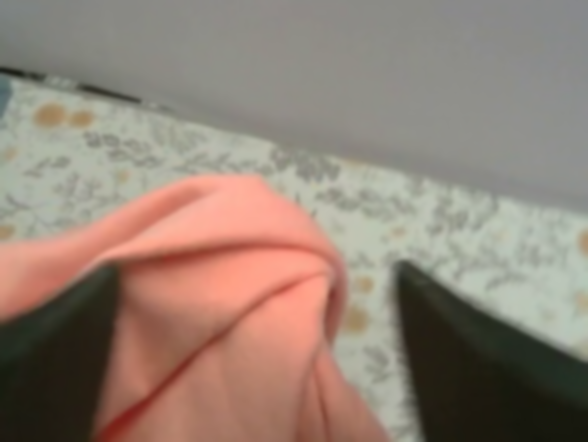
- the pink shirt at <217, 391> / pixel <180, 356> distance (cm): 1.1
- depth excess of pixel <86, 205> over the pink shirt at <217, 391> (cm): 48.8
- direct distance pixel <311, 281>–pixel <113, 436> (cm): 5.7
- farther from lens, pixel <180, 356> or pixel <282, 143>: pixel <282, 143>
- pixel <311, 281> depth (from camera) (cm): 14.6
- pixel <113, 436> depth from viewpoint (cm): 13.2
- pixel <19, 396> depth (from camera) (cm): 8.2
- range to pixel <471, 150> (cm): 61.9
